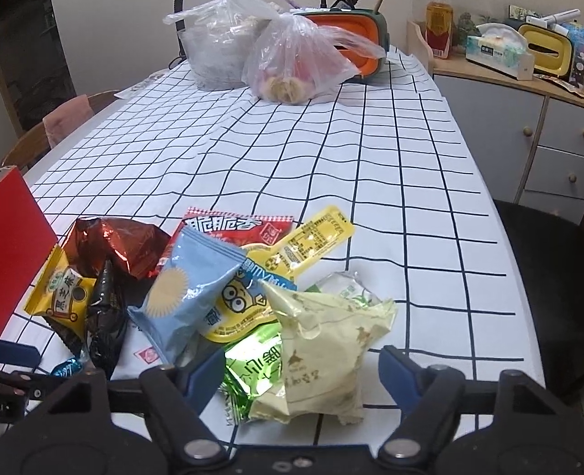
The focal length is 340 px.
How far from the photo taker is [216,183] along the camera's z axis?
1.202 ft

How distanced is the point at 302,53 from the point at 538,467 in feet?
1.82

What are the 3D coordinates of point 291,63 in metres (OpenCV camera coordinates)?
(-0.003, -0.283, 0.499)

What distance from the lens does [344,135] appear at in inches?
16.80

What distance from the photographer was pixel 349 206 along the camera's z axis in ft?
1.02

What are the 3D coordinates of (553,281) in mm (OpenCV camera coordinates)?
(577, 82, 580)

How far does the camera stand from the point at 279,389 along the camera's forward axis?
154 millimetres

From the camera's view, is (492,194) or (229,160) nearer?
(229,160)

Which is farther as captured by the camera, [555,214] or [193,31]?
[555,214]

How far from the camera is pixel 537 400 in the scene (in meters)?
0.06

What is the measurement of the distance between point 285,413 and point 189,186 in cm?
29.1

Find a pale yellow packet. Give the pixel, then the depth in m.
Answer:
(325,353), 0.137 m

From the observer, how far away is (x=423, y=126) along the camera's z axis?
1.441 ft

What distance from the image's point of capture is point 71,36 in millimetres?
946

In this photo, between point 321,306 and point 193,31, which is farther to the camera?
point 193,31

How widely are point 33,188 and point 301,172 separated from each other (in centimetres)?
47.0

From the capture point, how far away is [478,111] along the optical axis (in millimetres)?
646

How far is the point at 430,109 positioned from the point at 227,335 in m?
0.47
